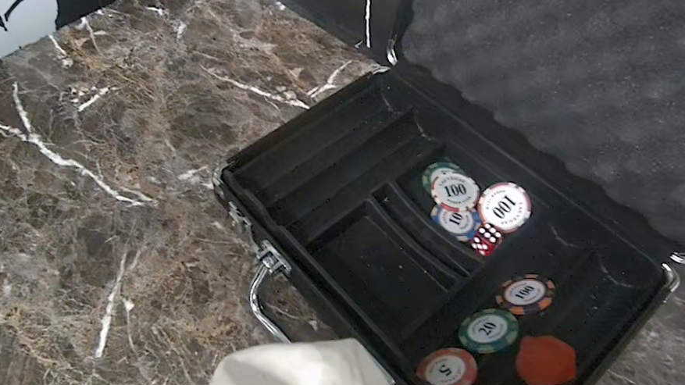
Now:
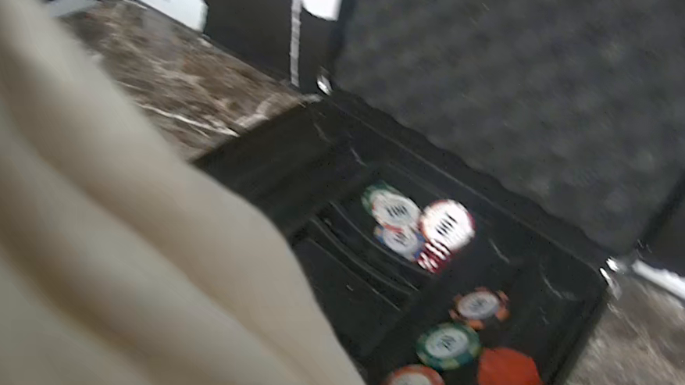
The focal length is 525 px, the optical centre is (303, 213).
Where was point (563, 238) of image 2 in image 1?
[624, 228]
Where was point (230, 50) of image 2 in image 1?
[306, 13]
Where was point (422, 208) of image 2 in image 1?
[481, 188]
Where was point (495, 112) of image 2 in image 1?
[562, 93]
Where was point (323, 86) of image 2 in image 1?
[391, 58]
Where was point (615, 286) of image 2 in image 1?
[676, 280]
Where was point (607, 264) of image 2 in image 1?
[670, 257]
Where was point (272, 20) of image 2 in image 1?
out of view
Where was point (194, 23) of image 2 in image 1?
out of view
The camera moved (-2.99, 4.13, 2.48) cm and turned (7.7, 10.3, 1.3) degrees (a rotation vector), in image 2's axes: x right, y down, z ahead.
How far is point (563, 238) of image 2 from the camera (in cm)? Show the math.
Same point in image 1: (624, 228)
Lens distortion: small
Without the rotation = (624, 228) rotated by (-7.7, -10.3, -1.3) degrees = (510, 289)
Parallax in x = 510 - 563 = -53 px
Pixels from centre = 510 - 303 = 207 px
Depth = (focal length × move right - pixels from centre × move ahead) / parallax = (525 × (-2.99) - 207 × 2.48) / (-53) = (-1569.75 - 513.36) / (-53) = -2083.11 / (-53) = 39.3 cm
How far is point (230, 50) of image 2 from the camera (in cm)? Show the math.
Same point in image 1: (306, 13)
Lens distortion: small, but non-square pixels can throw off triangulation
Depth ≈ 63.0 cm
